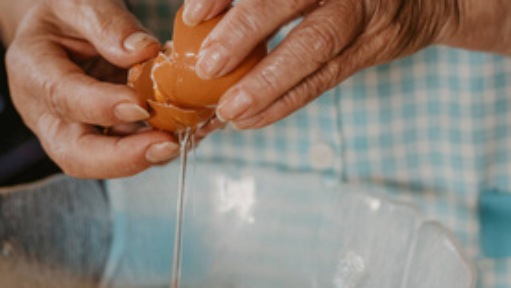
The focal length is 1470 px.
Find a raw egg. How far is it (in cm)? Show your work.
Position in the image: (183, 80)
Edges: (148, 120), (264, 43)
Apparent size = √((264 − 148)² + (120 − 43)²) = 139 px
Physical size ≈ 5.2 cm
Distance from the camera = focal length × physical size / apparent size = 1470 × 5.2 / 139 = 55.0 cm
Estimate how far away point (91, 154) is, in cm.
58.6
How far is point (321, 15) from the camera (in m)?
0.53
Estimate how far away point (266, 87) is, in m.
0.53
